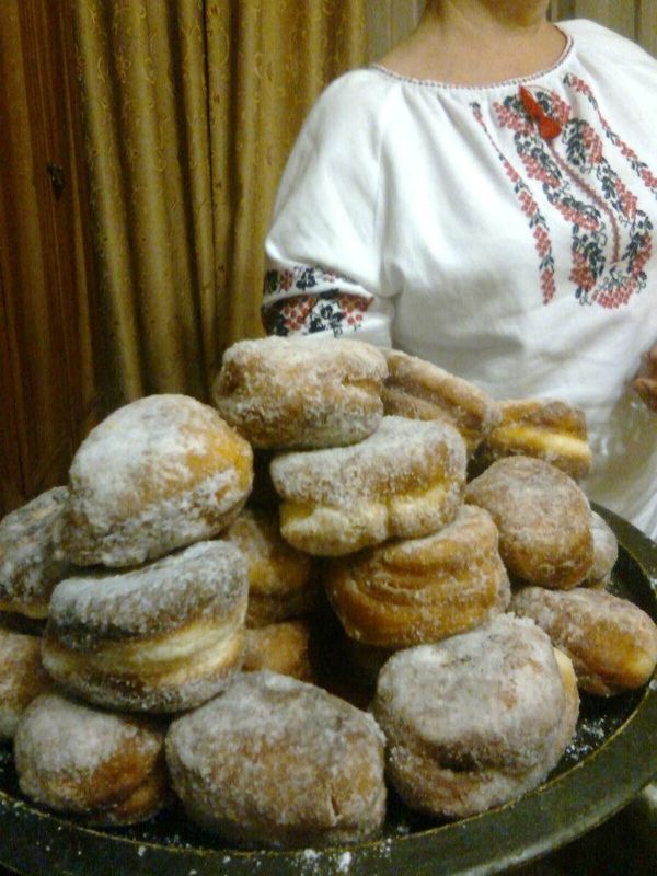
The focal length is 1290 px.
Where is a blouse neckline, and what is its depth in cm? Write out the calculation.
Position in the image: (481, 88)
Opposite edges: (369, 68), (568, 57)
Apparent size = sqrt((568 - 369)^2 + (68 - 57)^2) = 199 px
Real size: about 22.0 cm
Depth = focal length * real size / apparent size = 1290 * 22.0 / 199 = 142.6 cm
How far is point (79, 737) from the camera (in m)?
0.974
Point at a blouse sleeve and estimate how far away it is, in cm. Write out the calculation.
Position in the image: (330, 225)
Opposite edges: (321, 330), (341, 78)
Apparent size = sqrt((341 - 321)^2 + (330 - 78)^2) = 253 px
Real size: about 26.7 cm
Depth = focal length * real size / apparent size = 1290 * 26.7 / 253 = 136.1 cm
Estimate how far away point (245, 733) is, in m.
0.968
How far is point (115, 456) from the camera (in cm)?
99.4
